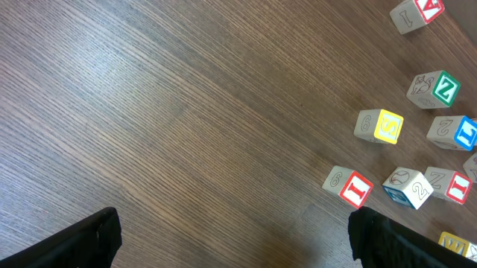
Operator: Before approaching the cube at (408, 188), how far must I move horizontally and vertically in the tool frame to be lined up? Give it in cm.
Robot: Right 17.8 centimetres, down 9.0 centimetres
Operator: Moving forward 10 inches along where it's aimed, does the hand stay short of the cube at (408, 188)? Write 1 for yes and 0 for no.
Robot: 0
